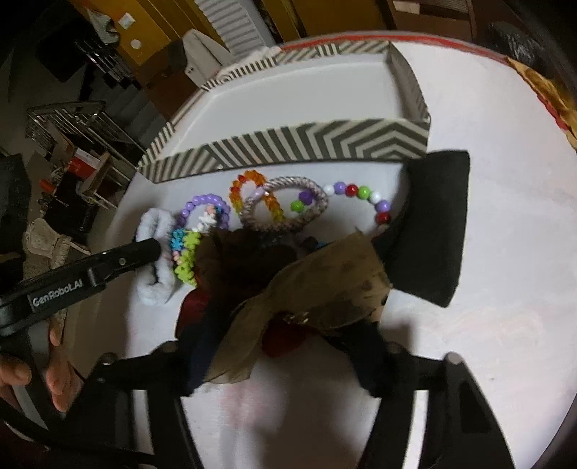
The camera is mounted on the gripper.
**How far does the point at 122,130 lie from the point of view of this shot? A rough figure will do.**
approximately 61 in

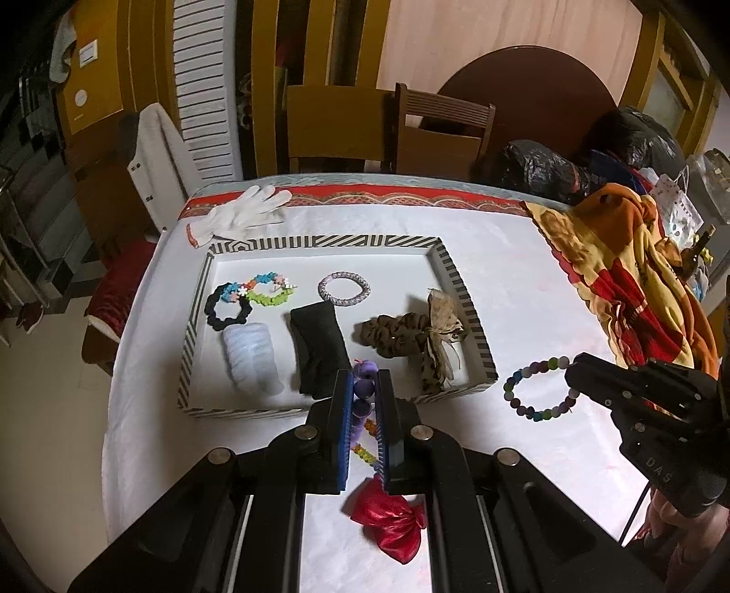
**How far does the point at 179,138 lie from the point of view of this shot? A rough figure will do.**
approximately 25 in

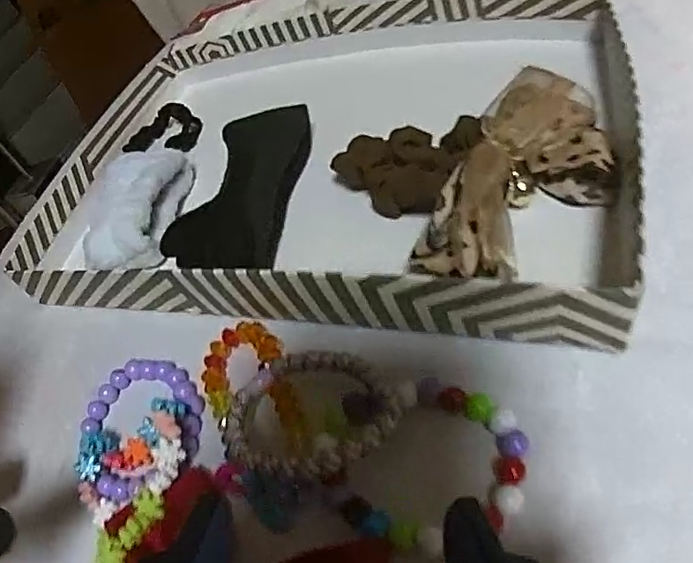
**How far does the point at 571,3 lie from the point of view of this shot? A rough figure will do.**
approximately 11 in

